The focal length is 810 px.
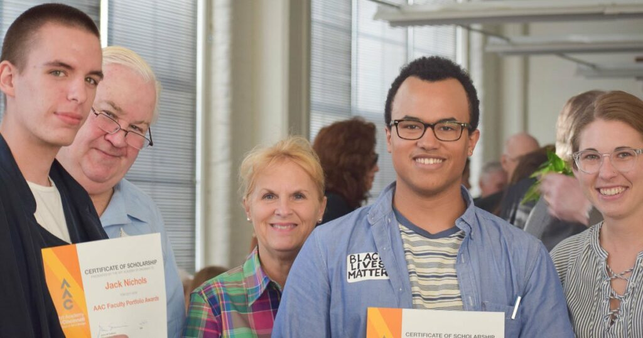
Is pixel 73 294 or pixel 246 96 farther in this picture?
pixel 246 96

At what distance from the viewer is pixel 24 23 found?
79.5 inches

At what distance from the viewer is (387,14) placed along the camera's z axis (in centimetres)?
574

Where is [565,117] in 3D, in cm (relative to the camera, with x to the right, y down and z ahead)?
(118, -25, 391)

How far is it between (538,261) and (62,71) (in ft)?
4.59

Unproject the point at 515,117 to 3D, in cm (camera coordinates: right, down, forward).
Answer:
(296, -79, 1234)

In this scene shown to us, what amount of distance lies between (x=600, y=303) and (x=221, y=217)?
4.99 m

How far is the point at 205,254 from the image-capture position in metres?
7.31

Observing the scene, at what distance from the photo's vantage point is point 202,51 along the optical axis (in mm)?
7281

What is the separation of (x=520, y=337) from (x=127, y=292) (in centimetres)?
109

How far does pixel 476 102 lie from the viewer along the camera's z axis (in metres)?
2.44

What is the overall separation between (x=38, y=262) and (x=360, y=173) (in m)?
2.74

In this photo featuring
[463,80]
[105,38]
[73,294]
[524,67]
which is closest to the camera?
[73,294]

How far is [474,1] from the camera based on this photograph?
18.4 feet

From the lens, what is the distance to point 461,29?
39.3 feet

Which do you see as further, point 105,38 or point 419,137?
point 105,38

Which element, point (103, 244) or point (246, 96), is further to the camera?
point (246, 96)

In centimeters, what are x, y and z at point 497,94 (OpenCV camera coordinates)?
(270, -114, 1244)

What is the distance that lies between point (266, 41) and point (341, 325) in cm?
559

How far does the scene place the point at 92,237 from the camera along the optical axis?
2.26m

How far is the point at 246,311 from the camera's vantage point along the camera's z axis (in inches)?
113

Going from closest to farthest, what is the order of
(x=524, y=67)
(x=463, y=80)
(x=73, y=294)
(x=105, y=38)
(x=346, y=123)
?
(x=73, y=294)
(x=463, y=80)
(x=346, y=123)
(x=105, y=38)
(x=524, y=67)

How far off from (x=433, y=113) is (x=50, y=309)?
115 cm
